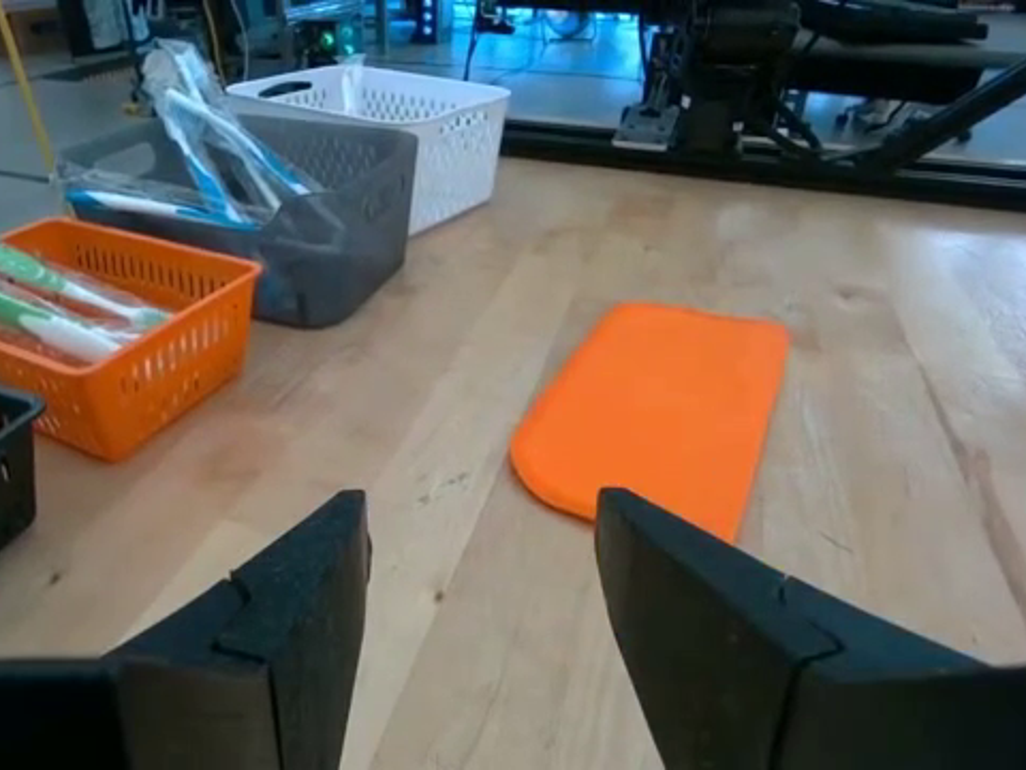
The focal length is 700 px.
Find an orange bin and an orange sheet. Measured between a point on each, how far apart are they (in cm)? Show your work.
Orange bin: at (120, 396), depth: about 27.9 cm
Orange sheet: at (648, 418), depth: about 32.2 cm
Gap across the image: about 22.8 cm
Depth gap = 32.2 - 27.9 = 4.3 cm
Distance = sqrt(gap across the image^2 + depth gap^2) = sqrt(22.8^2 + 4.3^2) = 23.2 cm
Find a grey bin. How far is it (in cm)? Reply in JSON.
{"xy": [330, 244], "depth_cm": 37.0}
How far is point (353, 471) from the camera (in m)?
0.296
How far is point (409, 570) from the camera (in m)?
0.250
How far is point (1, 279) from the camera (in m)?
0.307
